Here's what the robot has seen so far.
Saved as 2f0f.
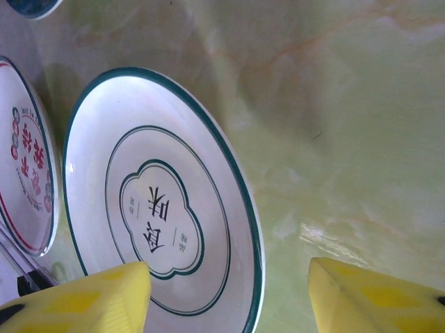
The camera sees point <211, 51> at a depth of 13cm.
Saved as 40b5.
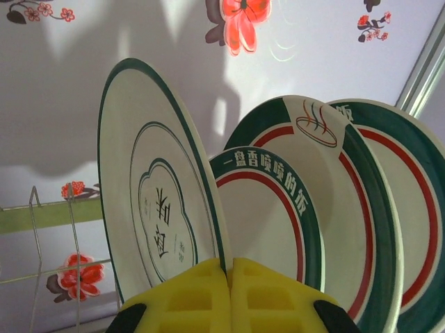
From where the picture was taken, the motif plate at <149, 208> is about 17cm away.
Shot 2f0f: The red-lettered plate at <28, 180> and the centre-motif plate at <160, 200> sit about 24cm from each other.
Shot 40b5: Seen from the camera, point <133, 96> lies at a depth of 14cm.
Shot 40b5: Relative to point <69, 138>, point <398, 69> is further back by 14cm.
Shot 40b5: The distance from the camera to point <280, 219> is 17cm.
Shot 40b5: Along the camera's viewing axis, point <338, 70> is 43cm out.
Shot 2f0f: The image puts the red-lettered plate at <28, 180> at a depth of 31cm.
